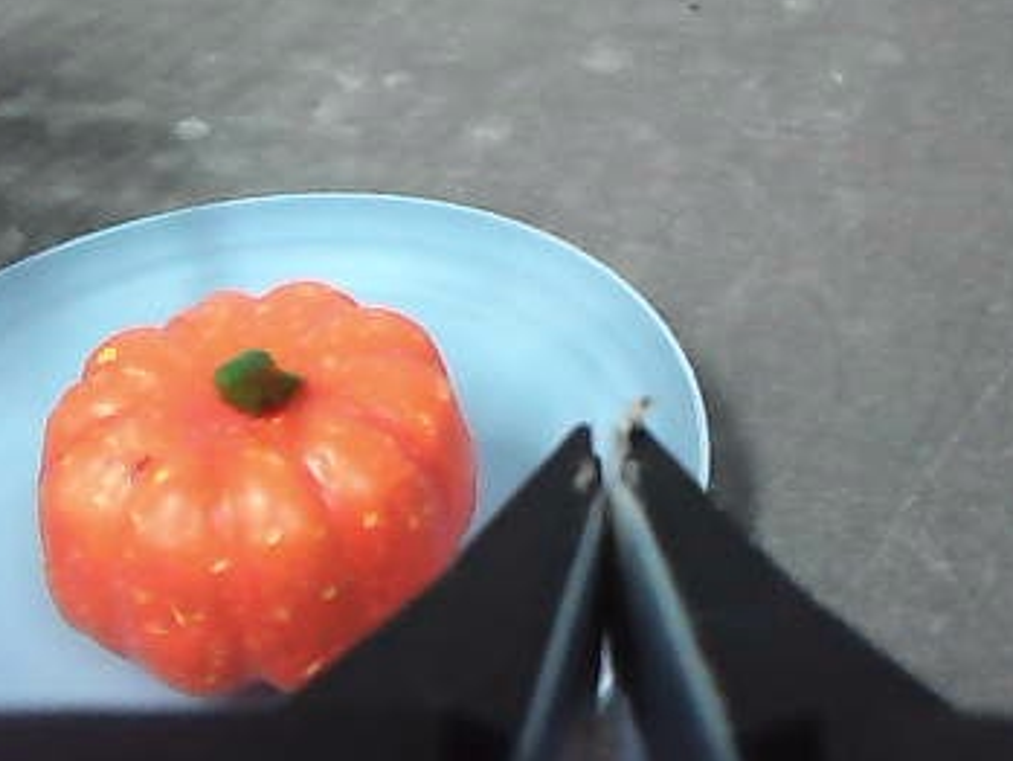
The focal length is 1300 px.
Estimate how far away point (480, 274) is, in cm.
34.2
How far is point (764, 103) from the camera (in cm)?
44.4
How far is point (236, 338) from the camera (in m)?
0.255
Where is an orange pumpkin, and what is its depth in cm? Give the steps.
Pixel: (259, 463)
Edges: (42, 516), (474, 462)
Size in the image = sqrt((474 - 42)^2 + (516 - 462)^2) = 435 px
Actual size ≈ 7.7 cm
Depth = focal length * actual size / size in the image = 1300 * 7.7 / 435 = 23.0 cm
